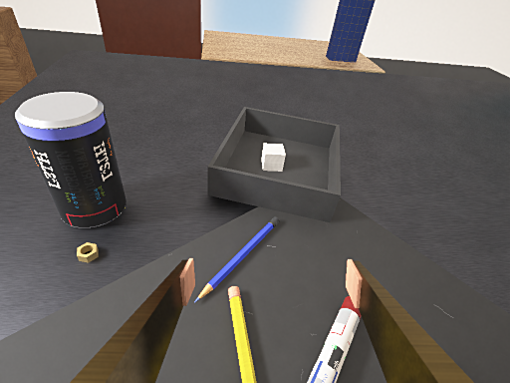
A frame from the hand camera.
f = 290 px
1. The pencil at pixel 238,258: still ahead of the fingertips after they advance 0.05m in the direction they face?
yep
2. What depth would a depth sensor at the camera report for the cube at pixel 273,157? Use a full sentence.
From the lens, the cube at pixel 273,157 is about 0.397m away.
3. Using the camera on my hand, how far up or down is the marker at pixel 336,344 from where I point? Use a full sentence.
Looking through the wrist camera, the vertical separation between the gripper's forward line and the marker at pixel 336,344 is 0.090m down.
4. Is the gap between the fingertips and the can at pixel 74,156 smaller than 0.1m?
nope
